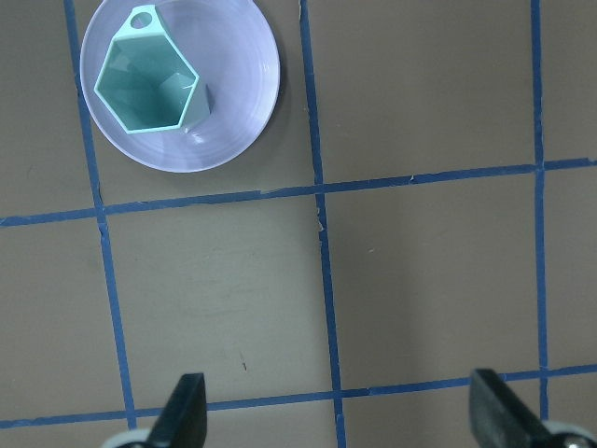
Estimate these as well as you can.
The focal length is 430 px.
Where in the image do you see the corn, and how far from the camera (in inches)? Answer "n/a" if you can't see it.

n/a

